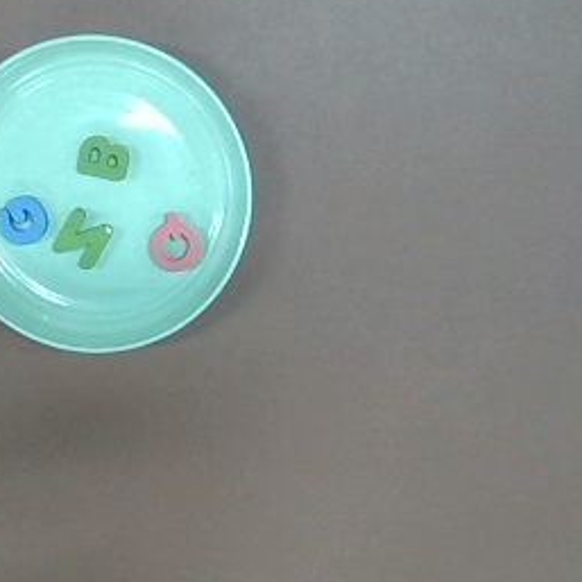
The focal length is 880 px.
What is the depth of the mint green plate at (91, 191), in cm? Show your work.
Physical span ≈ 19.8 cm
Edge pixels: (93, 37), (93, 352)
Apparent span = 352 − 37 = 315 px
Distance from the camera = focal length × physical span ÷ apparent span = 880 × 19.8 ÷ 315 = 55.3 cm
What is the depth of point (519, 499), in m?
0.60
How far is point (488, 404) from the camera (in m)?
0.59
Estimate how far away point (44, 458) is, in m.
0.61
